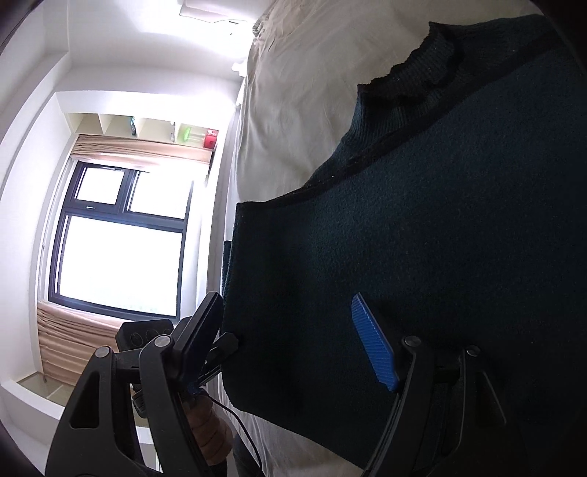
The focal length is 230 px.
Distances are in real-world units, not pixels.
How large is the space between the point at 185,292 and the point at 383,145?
76.35 inches

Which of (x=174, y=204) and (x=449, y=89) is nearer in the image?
(x=449, y=89)

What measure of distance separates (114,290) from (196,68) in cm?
210.3

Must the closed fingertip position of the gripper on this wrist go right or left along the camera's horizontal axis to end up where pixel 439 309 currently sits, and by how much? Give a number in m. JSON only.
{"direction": "right", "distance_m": 0.077}

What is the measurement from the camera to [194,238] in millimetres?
1905

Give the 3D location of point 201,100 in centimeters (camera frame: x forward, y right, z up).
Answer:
(145.8, -67.5, 106.2)

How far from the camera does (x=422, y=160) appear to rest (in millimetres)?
116

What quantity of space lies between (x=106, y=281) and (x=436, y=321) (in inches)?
92.62

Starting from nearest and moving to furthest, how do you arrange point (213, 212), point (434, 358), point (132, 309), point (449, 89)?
1. point (434, 358)
2. point (449, 89)
3. point (213, 212)
4. point (132, 309)

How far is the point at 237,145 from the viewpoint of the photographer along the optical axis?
0.668 m

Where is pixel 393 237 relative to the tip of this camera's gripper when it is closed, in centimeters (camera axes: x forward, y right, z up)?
(-0.2, 6.3, 3.6)

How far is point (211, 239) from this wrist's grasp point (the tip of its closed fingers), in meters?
1.213

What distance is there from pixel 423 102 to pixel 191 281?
1933 mm

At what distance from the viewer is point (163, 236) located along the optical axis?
1.954m

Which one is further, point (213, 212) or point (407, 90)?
point (213, 212)

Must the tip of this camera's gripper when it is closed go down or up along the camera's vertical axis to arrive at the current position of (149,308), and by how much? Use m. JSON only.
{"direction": "down", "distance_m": 0.627}

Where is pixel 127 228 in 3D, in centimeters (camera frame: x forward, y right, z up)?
(180.2, -155.1, 7.3)

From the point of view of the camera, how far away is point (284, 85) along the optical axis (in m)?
0.389

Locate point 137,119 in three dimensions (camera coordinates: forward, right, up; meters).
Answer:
(1.567, -1.396, 1.085)

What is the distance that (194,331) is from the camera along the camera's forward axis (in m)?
0.081

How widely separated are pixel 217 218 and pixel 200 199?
86.4cm

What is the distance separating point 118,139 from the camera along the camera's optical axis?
1.646 m

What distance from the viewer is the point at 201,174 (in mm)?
2086

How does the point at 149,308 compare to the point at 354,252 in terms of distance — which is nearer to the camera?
the point at 354,252

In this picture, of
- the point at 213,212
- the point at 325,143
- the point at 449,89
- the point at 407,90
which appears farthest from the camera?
the point at 213,212

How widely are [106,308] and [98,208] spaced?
3.242 feet

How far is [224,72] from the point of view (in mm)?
1517
